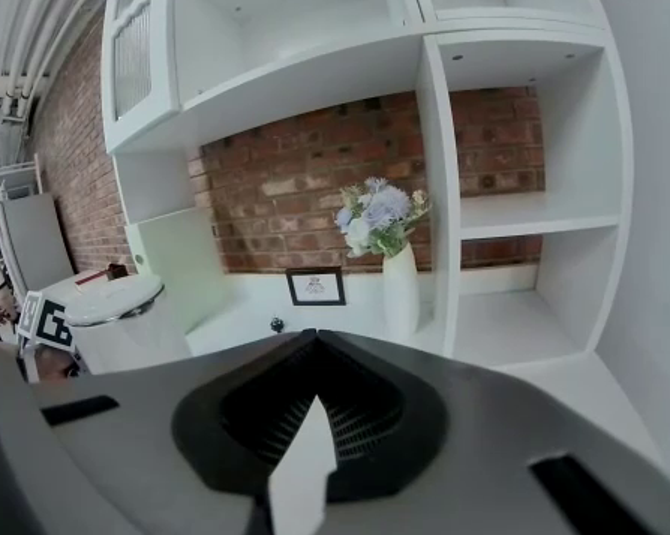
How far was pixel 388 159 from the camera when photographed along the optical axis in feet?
1.750

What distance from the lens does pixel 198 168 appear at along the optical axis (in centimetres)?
67.9

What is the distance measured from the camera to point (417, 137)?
1.616 ft

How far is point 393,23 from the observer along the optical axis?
0.294m

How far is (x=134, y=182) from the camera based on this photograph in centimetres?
44.0

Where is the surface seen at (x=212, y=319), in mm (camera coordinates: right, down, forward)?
(-367, 170, 640)

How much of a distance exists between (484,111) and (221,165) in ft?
2.630

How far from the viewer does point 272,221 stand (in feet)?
2.280

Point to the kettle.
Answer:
(119,310)

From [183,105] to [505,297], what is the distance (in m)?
0.815

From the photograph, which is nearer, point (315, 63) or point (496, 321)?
point (315, 63)

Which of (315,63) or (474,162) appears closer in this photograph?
(315,63)

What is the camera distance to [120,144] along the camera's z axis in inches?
13.33

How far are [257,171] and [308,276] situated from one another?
1.181 feet

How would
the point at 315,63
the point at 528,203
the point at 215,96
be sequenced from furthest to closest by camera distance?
the point at 528,203
the point at 215,96
the point at 315,63

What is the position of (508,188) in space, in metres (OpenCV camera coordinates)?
(0.456, -0.184, 0.488)

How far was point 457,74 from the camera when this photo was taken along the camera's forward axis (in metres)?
0.270

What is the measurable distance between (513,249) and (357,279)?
45.3cm
